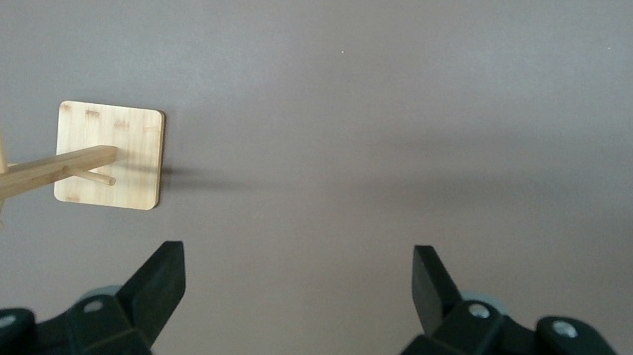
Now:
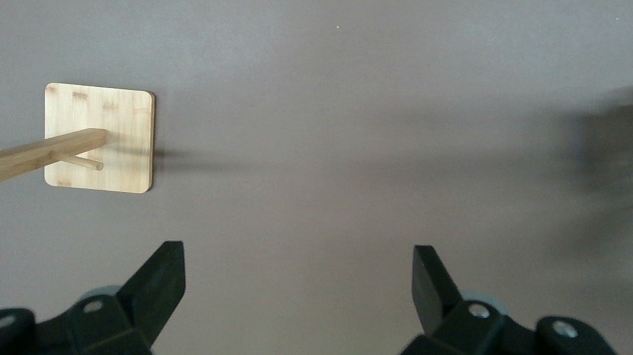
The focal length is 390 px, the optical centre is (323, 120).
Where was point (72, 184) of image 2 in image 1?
[80, 200]
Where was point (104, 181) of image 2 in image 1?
[112, 197]
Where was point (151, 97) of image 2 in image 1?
[161, 116]
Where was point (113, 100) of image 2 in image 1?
[124, 118]
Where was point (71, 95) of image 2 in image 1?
[84, 113]
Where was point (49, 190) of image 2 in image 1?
[57, 205]
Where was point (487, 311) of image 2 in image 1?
on the gripper
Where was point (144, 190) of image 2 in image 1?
[151, 207]
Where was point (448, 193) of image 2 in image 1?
[448, 214]
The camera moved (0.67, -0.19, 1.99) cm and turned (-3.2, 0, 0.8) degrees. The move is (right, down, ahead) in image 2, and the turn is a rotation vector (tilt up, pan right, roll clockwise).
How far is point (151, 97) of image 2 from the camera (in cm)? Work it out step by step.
In image 1: (161, 116)
Lens distortion: small
With the camera's turn undone = (161, 116) rotated by (3.2, 0, -0.8) degrees = (160, 96)
Disparity in x = 160 − 151 = 9 px, too small to triangulate
Estimated depth ≈ 58.6 cm
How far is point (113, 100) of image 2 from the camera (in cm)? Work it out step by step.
In image 1: (124, 118)
Lens distortion: small
With the camera's turn undone = (124, 118) rotated by (3.2, 0, -0.8) degrees = (124, 99)
Disparity in x = 124 − 113 = 11 px
Pixels from centre = 124 − 323 = -199 px
Depth = (focal length × move right − pixels from centre × move ahead) ÷ disparity = (390 × 0.67 − (-199) × 1.99) ÷ 11 = (261.3 − (-396.01)) ÷ 11 = 657.31 ÷ 11 = 59.8 cm
